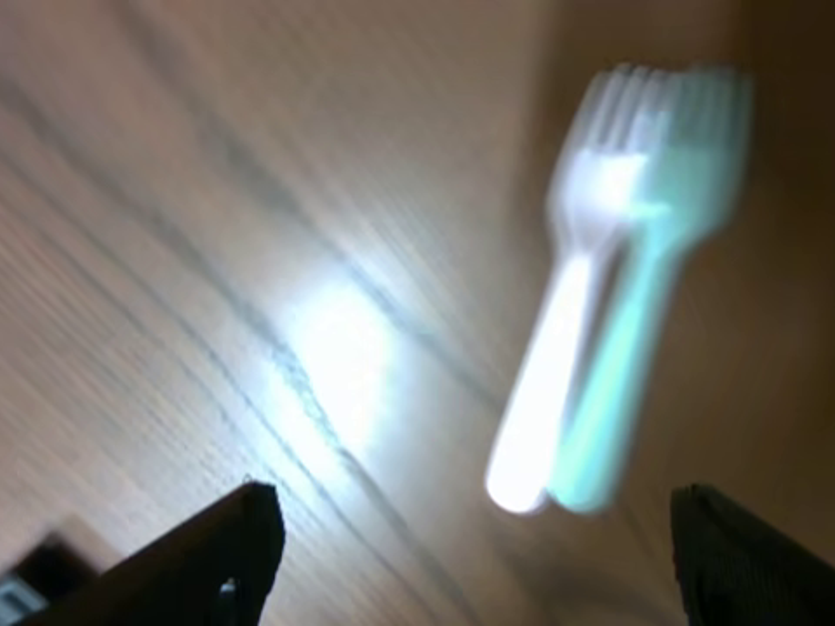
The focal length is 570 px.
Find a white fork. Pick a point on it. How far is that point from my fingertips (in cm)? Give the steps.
Where the fingertips would meet: at (461, 514), depth ≈ 9.5 cm
White fork: at (611, 141), depth ≈ 18.0 cm
Ahead = object depth - fingertip depth = 18.0 - 9.5 = 8.5 cm
Right of the fingertips ≈ 4.7 cm
Down from the fingertips ≈ -8.9 cm
Distance = √(ahead² + right² + down²) = √(8.5² + 4.7² + (-8.9)²) = 13.2 cm
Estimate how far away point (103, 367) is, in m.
0.223
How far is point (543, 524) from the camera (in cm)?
22.9
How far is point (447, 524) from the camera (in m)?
0.233
